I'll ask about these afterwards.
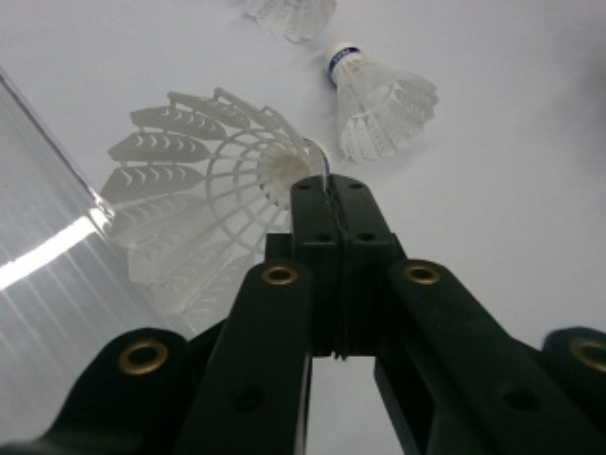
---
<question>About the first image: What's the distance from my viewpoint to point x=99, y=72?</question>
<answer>Around 24.4 cm</answer>
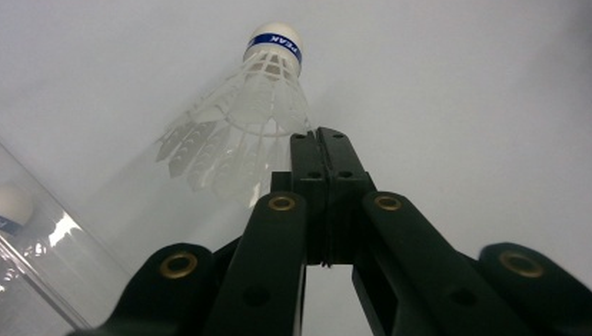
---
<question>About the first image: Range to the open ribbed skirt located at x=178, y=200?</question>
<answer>Around 15.6 cm</answer>
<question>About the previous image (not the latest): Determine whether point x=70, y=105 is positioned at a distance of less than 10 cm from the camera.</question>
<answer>No</answer>
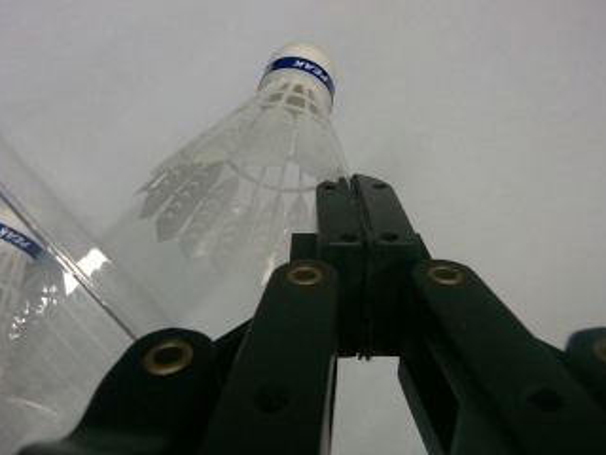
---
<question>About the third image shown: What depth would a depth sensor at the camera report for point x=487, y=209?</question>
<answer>Around 23.7 cm</answer>
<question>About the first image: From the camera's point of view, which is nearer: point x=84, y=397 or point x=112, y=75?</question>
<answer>Point x=84, y=397</answer>
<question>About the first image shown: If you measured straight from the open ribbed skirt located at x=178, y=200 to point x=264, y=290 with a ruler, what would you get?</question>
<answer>Around 9.4 cm</answer>
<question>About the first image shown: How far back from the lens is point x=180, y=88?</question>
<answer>Around 25.5 cm</answer>
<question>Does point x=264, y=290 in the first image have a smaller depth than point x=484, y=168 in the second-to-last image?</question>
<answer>Yes</answer>
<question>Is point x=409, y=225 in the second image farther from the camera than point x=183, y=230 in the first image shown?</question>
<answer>No</answer>
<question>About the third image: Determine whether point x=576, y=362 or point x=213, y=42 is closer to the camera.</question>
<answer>Point x=576, y=362</answer>
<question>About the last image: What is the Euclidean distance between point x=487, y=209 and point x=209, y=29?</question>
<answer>Around 19.9 cm</answer>
